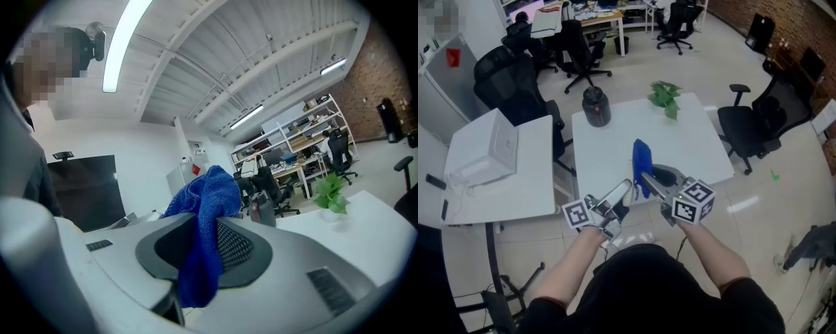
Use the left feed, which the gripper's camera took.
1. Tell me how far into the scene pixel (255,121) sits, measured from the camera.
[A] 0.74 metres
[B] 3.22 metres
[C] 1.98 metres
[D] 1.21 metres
B
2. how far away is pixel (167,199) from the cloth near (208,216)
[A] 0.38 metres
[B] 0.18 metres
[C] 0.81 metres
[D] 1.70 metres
D
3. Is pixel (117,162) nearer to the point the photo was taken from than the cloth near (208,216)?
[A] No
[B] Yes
A
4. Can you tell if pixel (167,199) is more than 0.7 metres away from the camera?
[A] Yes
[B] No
A
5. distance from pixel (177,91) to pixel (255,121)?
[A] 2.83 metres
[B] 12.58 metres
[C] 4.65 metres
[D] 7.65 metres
A
